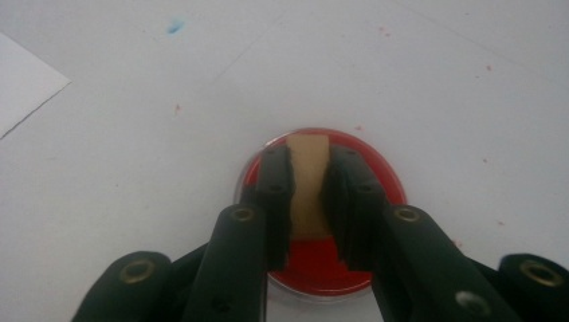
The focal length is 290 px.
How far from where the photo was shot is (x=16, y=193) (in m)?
0.135

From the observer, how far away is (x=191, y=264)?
6.8cm

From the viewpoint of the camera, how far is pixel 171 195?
0.141 meters

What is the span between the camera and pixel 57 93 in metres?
0.157

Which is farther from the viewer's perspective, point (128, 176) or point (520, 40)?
point (520, 40)

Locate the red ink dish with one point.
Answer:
(383, 177)

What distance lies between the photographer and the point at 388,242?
2.68 inches

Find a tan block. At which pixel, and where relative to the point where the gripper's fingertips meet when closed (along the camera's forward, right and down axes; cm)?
[309, 181], offset (-1.4, 0.0, -0.1)

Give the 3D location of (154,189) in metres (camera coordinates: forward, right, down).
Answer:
(0.141, -0.062, 0.014)

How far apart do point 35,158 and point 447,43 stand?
25.5 centimetres

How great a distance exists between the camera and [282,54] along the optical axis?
0.182 meters

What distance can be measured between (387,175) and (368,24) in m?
0.119

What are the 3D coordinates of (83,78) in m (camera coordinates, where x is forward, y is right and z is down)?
(0.162, -0.112, -0.047)

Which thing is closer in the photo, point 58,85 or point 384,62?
point 58,85

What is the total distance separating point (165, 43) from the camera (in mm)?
177

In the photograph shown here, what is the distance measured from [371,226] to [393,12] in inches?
7.34

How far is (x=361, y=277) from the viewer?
117 millimetres

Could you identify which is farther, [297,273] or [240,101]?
[240,101]

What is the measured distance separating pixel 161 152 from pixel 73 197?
0.045 meters
